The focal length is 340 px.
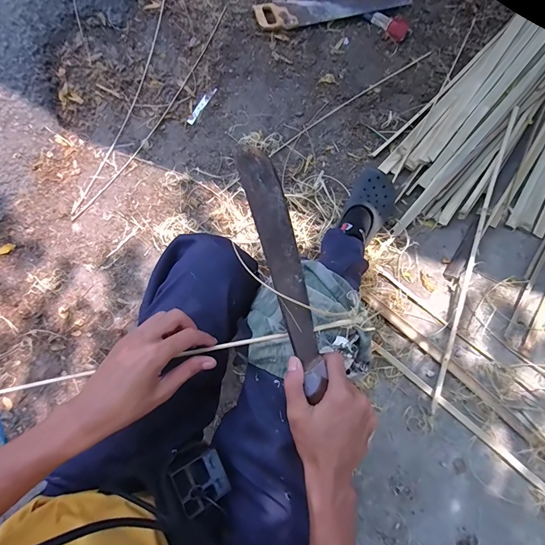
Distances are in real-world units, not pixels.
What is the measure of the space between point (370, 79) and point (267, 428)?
1144 mm

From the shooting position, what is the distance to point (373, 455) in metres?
0.808

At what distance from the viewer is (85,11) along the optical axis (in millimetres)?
1123

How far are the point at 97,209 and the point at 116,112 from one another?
1.134 ft

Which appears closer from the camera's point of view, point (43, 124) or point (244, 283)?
point (244, 283)

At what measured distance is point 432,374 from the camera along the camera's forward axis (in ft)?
2.769

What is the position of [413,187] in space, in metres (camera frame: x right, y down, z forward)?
(0.420, -0.253, 1.018)

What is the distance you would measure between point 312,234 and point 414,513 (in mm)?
704

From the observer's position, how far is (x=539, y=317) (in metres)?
0.900

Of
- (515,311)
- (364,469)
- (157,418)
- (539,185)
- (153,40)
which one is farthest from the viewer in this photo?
(153,40)

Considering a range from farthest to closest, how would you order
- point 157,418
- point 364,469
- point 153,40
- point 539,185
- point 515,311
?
point 153,40, point 539,185, point 515,311, point 364,469, point 157,418

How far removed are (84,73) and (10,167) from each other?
0.399 metres

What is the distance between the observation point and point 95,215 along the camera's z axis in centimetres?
98.8

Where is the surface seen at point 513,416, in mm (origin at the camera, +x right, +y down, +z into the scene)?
(574, 343, 811)

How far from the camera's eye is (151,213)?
0.987 m

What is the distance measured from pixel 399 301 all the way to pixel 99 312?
0.804 m

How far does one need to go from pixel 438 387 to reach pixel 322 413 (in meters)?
0.588

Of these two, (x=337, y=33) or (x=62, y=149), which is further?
(x=337, y=33)

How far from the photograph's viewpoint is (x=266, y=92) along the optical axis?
111.2 centimetres

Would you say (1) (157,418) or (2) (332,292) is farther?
(1) (157,418)

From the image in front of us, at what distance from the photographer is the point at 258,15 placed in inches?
46.23

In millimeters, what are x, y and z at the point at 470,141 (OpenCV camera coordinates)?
(585, -387, 1008)

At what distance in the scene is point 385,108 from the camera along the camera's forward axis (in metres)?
1.098
